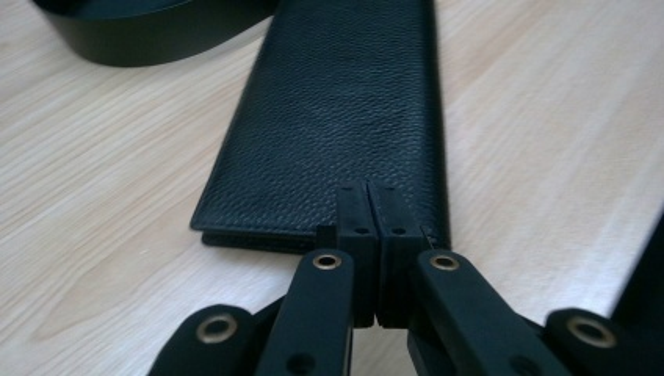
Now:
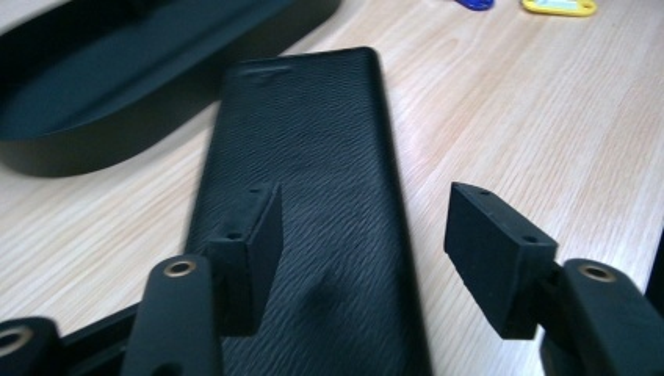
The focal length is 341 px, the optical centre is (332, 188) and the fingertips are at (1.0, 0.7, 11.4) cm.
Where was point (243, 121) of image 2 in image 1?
[299, 20]
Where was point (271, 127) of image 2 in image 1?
[325, 26]
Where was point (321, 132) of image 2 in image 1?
[371, 33]
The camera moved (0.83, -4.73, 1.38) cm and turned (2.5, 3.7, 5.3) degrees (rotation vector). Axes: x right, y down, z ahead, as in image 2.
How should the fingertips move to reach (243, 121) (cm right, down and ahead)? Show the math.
Match in image 1: (299, 20)
Lens distortion: small
With the camera's turn undone = (299, 20) rotated by (-2.5, -3.7, -5.3) degrees = (263, 41)
Shift in y = 41 - 121 = -80 px
Pixels from centre = 41 - 188 = -147 px
Depth = (focal length * move down - pixels from centre * move ahead) / shift = (341 * (-4.73) - (-147) * 1.38) / (-80) = (-1612.93 - (-202.86)) / (-80) = -1410.07 / (-80) = 17.6 cm
Right of the camera = (x - centre x) * depth / focal length = (243 - 332) * 17.6 / 341 = -4.6 cm
Down from the camera = (y - centre y) * depth / focal length = (121 - 188) * 17.6 / 341 = -3.5 cm
Offset = (right, down, depth) - fingertips = (-4.6, -3.5, 17.6) - (1.0, 0.7, 11.4) = (-5.6, -4.2, 6.2) cm
Is that point where the fingertips would close? no
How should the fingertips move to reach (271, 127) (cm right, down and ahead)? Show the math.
Match in image 1: (325, 26)
Lens distortion: small
With the camera's turn undone = (325, 26) rotated by (-2.5, -3.7, -5.3) degrees = (289, 45)
Shift in y = 45 - 127 = -82 px
Pixels from centre = 45 - 188 = -143 px
Depth = (focal length * move down - pixels from centre * move ahead) / shift = (341 * (-4.73) - (-143) * 1.38) / (-82) = (-1612.93 - (-197.34)) / (-82) = -1415.59 / (-82) = 17.3 cm
Right of the camera = (x - centre x) * depth / focal length = (271 - 332) * 17.3 / 341 = -3.1 cm
Down from the camera = (y - centre y) * depth / focal length = (127 - 188) * 17.3 / 341 = -3.1 cm
Offset = (right, down, depth) - fingertips = (-3.1, -3.1, 17.3) - (1.0, 0.7, 11.4) = (-4.1, -3.8, 5.9) cm
Is that point where the fingertips would close? no
